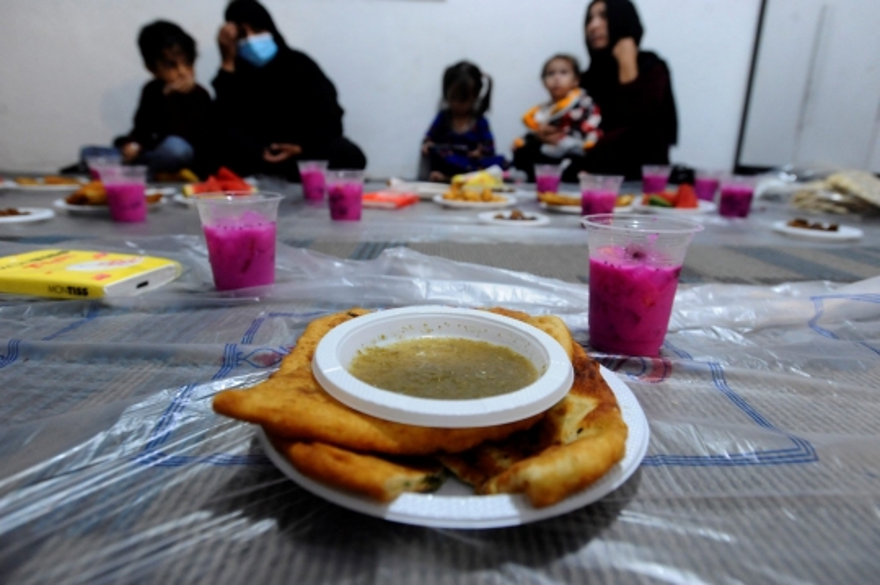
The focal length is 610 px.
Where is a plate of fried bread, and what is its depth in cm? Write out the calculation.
Position in the image: (448, 455)
Edges: (214, 406), (641, 455)
Apparent span = √((641 - 214)² + (455 - 406)²) = 430 px
True span ≈ 22.4 cm
Distance from the camera = focal length × true span / apparent span = 610 × 22.4 / 430 = 31.8 cm
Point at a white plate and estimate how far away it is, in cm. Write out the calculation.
Position in the image: (484, 507)
Edges: (286, 475), (644, 455)
Apparent span = √((644 - 286)² + (475 - 455)²) = 359 px
True span ≈ 17.2 cm
Distance from the camera = focal length × true span / apparent span = 610 × 17.2 / 359 = 29.2 cm
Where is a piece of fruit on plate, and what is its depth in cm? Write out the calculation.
Position in the image: (219, 184)
Edges: (183, 188), (253, 186)
Apparent span = √((253 - 183)² + (188 - 186)²) = 70 px
True span ≈ 14.9 cm
Distance from the camera = focal length × true span / apparent span = 610 × 14.9 / 70 = 129.8 cm
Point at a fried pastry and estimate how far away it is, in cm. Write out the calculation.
Position in the image: (338, 419)
Edges: (220, 393), (530, 426)
Apparent span = √((530 - 220)² + (426 - 393)²) = 312 px
True span ≈ 16.4 cm
Distance from the camera = focal length × true span / apparent span = 610 × 16.4 / 312 = 32.1 cm
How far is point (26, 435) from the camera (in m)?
0.378
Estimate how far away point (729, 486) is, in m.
0.357
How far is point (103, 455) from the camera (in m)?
0.363
